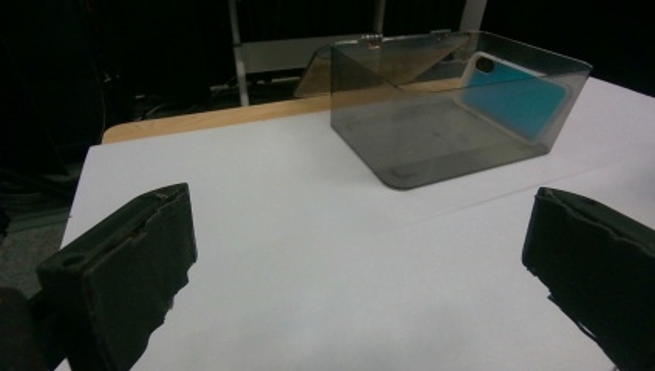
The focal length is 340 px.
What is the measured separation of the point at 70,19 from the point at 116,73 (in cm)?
52.2

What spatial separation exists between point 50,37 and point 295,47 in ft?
3.333

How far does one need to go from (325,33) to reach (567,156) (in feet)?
5.627

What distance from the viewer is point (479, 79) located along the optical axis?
1.538 ft

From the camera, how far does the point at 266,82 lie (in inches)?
84.99

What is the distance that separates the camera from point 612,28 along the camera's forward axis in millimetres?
1073

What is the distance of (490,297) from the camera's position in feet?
0.760

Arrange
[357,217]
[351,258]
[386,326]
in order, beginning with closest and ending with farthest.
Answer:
[386,326] < [351,258] < [357,217]

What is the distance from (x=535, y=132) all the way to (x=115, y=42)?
6.275ft

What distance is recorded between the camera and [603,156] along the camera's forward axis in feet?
1.266

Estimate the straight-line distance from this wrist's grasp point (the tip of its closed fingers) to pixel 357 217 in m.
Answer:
0.183

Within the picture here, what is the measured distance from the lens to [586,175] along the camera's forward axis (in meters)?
0.356

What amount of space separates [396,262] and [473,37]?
35.6 cm

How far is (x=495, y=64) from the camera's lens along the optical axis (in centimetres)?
43.9

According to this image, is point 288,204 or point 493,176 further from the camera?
point 493,176

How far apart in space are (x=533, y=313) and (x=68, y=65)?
4.989 ft

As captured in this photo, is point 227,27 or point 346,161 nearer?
point 346,161

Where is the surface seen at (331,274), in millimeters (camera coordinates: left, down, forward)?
(-3, 64, 245)

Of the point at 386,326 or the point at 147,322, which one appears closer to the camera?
the point at 147,322

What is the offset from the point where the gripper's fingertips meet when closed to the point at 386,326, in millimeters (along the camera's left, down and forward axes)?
(-28, 82, 100)

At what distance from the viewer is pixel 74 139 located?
1.314 metres

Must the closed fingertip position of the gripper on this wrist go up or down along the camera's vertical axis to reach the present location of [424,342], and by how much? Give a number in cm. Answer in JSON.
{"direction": "down", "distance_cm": 8.9}

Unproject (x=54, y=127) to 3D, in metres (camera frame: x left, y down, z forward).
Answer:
(1.037, -0.222, 1.264)

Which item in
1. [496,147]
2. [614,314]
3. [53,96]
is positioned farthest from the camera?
[53,96]

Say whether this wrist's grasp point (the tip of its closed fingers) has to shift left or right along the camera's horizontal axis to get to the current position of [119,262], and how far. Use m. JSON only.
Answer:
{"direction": "left", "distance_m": 0.048}

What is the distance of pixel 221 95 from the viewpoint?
1.915 meters

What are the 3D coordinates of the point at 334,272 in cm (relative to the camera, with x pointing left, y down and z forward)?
(-0.5, 6.4, 24.7)
